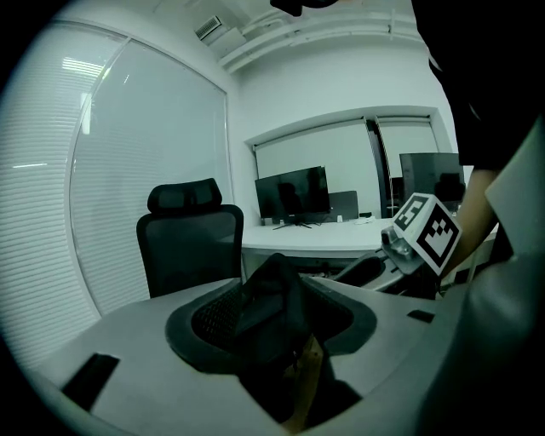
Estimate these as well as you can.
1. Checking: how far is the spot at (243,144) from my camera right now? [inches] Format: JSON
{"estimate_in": 57.2}
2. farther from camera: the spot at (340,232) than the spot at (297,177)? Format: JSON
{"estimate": false}
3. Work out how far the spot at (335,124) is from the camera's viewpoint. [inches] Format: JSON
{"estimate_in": 45.9}
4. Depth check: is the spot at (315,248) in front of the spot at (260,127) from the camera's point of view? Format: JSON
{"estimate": true}
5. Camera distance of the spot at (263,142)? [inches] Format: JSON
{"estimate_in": 60.7}
